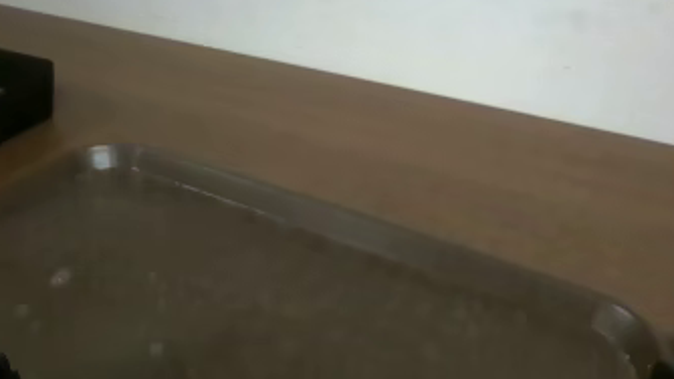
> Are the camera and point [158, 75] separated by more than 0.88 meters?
no
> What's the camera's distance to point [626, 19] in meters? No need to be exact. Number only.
0.55
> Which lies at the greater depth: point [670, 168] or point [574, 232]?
point [670, 168]
